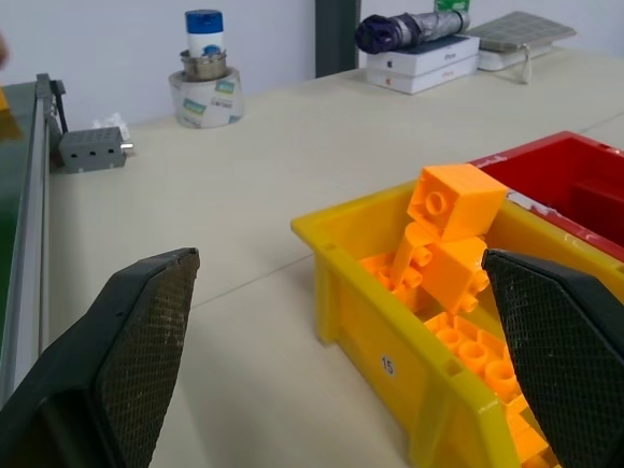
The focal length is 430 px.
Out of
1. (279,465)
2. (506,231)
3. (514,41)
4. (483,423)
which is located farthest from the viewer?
(514,41)

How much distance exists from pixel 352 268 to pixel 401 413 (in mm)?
76

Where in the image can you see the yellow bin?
(368,312)

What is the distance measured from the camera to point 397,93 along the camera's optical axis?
63.6cm

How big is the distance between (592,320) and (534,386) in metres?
0.021

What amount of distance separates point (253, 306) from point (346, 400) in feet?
0.298

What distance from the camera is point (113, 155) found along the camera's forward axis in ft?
1.496

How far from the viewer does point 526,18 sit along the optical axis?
2.583 feet

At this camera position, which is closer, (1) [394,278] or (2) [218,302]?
(1) [394,278]

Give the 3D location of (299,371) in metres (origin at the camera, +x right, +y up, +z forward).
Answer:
(-0.007, -0.078, 0.242)

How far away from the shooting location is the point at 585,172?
0.317m

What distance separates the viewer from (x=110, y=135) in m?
0.460

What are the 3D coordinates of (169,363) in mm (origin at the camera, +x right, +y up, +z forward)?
(-27, -25, 80)

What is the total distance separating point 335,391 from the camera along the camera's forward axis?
0.233 m

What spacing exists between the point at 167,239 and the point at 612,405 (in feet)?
1.082

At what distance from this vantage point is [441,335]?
218 mm

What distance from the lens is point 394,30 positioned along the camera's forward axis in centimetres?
60.5

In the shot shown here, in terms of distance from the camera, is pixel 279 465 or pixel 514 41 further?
pixel 514 41
